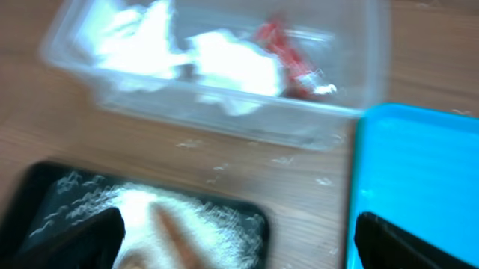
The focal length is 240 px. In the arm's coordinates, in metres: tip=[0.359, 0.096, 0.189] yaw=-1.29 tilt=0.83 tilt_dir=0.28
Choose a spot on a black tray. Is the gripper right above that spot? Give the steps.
Black tray: at (37, 202)
Where the gripper would land: (238, 226)
Error right in the image ≈ -0.226 m
Error up in the image ≈ 0.022 m
Image right, in the arm's axes = (cos(yaw), sin(yaw)) = (cos(-1.29), sin(-1.29)) = (0.277, -0.961)
Image up, in the arm's axes = (-sin(yaw), cos(yaw)) = (0.961, 0.277)
Move = error right × image right + error up × image up = -0.226 × (0.277, -0.961) + 0.022 × (0.961, 0.277) = (-0.041, 0.223) m
New position = tip + move = (0.359, 0.096) + (-0.041, 0.223) = (0.318, 0.319) m
Distance to move = √((-0.041)² + 0.223²) = 0.227 m
Lined up (within 0.02 m)? 0.227 ≥ 0.02, so no
